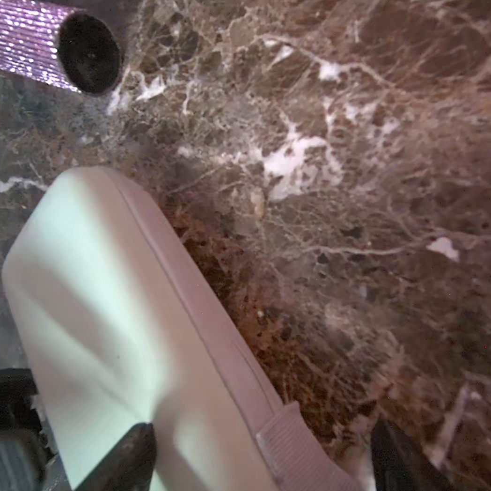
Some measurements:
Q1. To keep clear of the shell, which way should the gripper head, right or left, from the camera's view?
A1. right

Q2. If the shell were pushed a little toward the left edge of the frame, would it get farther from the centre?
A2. yes

